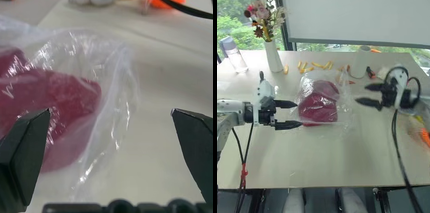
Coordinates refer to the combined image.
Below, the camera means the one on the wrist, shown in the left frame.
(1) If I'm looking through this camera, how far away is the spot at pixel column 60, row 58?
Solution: Around 10.9 inches.
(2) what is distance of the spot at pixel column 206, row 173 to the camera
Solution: Maybe 3.0 inches.
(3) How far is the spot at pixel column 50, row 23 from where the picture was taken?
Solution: I'd estimate 13.5 inches.
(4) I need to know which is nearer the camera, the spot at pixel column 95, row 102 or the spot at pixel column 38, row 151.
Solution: the spot at pixel column 38, row 151
